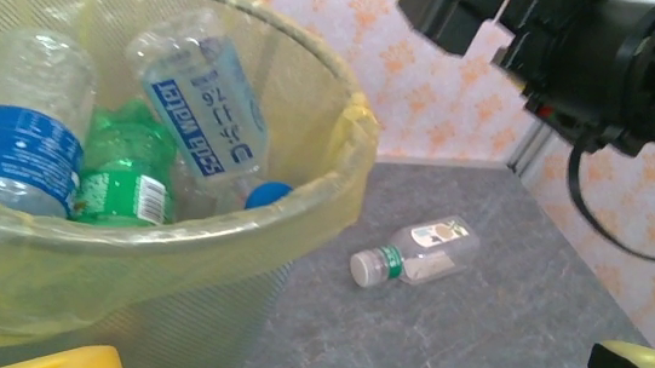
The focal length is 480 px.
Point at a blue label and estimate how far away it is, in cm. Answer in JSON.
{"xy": [16, 143], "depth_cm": 23.5}
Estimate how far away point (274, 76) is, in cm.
36.6
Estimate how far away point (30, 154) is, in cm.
23.8
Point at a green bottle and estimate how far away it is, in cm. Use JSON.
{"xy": [126, 190], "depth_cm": 27.9}
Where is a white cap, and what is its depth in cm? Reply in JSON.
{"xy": [368, 266], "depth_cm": 53.9}
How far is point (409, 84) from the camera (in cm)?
73.6
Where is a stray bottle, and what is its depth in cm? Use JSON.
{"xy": [425, 252], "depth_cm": 56.5}
